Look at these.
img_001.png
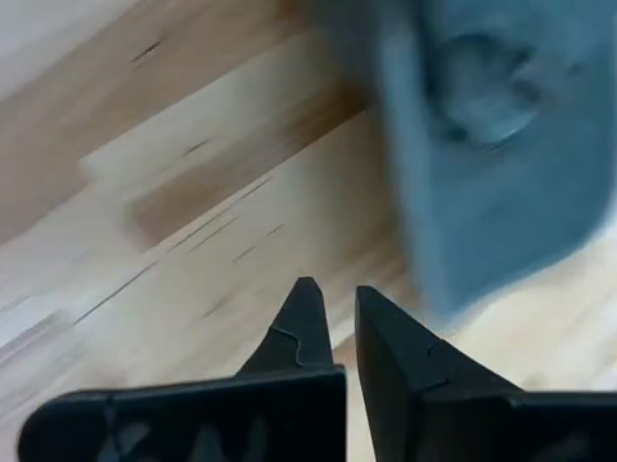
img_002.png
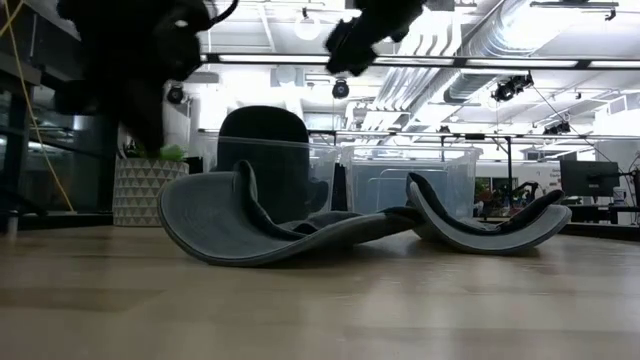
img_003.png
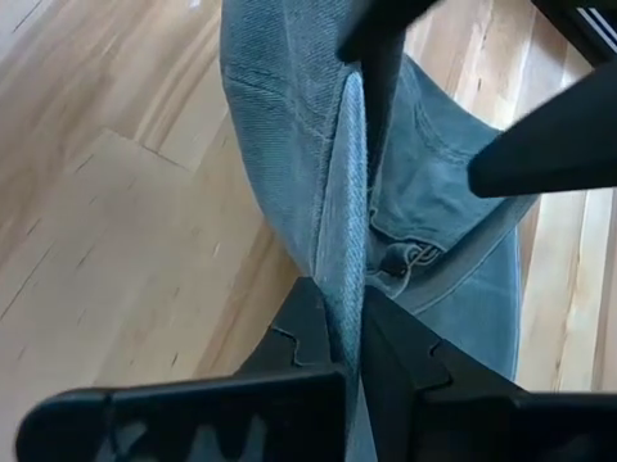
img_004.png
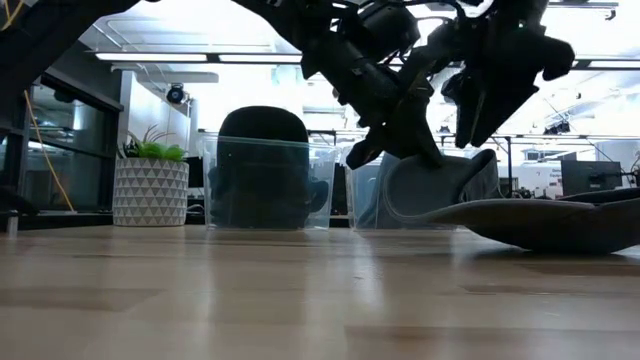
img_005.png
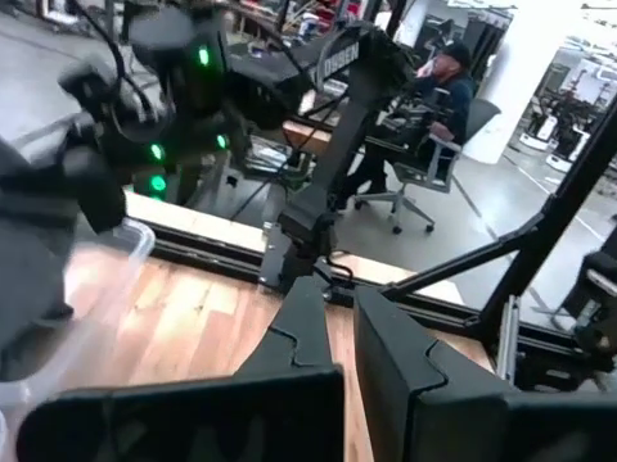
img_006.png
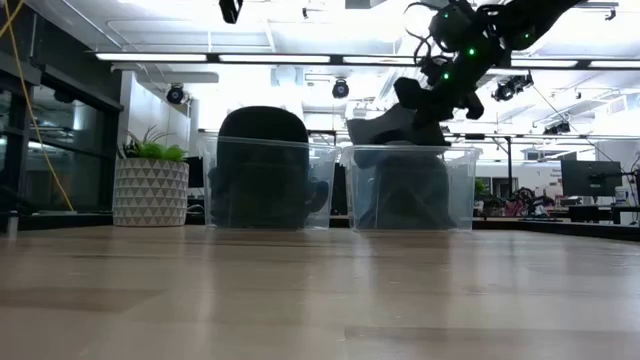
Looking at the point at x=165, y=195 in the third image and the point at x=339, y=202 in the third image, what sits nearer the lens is the point at x=339, y=202 in the third image.
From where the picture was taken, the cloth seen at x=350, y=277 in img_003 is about 9.2 cm away.
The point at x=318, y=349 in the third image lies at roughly 6.7 cm from the camera.
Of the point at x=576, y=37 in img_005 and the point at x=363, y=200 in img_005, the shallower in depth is the point at x=363, y=200 in img_005.
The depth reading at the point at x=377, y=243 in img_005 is 273.0 cm.
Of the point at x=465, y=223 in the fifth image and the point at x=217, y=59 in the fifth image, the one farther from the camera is the point at x=465, y=223 in the fifth image.
